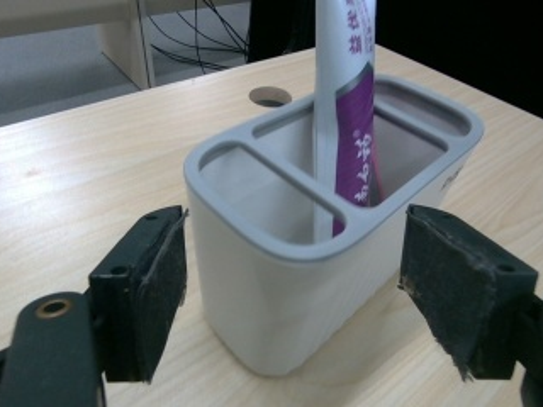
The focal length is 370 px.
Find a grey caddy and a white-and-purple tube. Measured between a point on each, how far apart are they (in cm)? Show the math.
Grey caddy: at (306, 255), depth ≈ 11.8 cm
White-and-purple tube: at (348, 111), depth ≈ 17.5 cm
Gap in the image plane ≈ 6.6 cm
Depth gap = 17.5 − 11.8 = 5.7 cm
Total distance = √(gap in the image plane² + depth gap²) = √(6.6² + 5.7²) = 8.7 cm
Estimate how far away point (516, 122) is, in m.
0.419
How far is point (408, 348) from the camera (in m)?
0.217
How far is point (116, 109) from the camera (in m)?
0.379
